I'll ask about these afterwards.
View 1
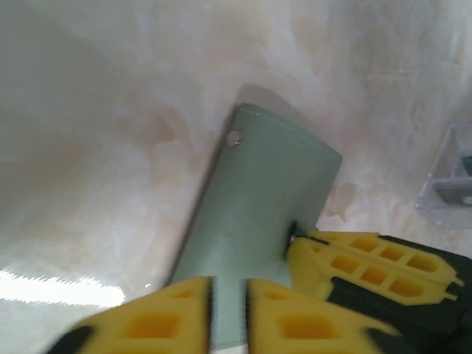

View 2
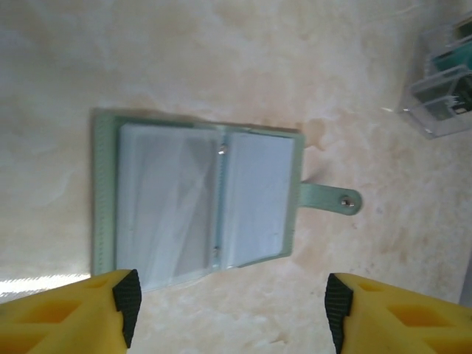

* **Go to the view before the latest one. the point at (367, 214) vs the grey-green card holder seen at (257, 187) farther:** the point at (367, 214)
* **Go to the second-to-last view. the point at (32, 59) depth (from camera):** 8.7 centimetres
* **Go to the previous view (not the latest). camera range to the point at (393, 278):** 12.5 centimetres
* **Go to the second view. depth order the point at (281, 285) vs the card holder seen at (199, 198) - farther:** the point at (281, 285)
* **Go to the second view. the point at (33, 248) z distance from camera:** 14.2 centimetres
